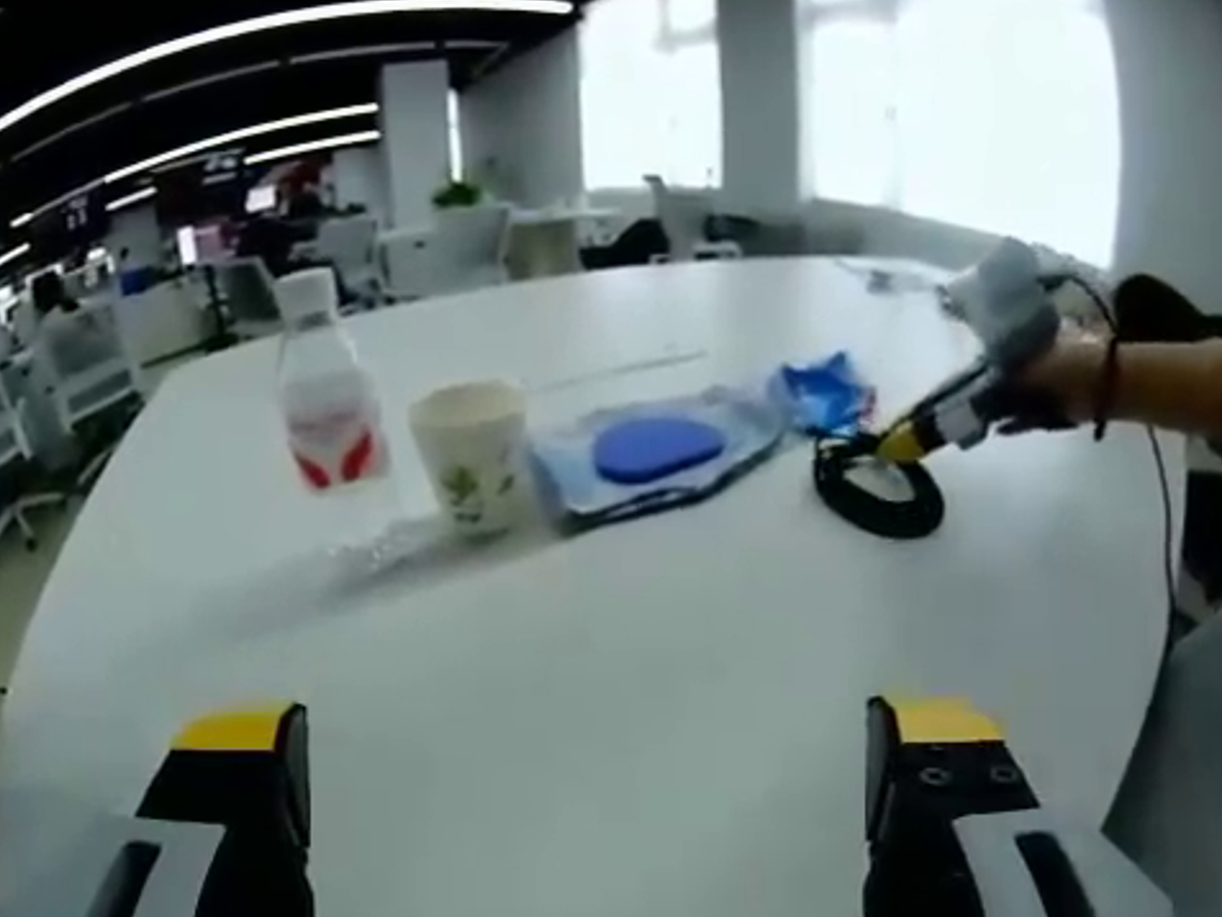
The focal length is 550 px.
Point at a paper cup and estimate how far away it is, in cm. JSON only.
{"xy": [471, 461], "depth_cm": 30.7}
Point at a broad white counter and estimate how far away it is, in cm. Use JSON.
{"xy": [542, 692], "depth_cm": 23.6}
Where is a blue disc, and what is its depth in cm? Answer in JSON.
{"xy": [658, 455], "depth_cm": 39.5}
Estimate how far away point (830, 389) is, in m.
0.490
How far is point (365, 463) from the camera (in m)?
0.280
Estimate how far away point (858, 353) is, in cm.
63.5
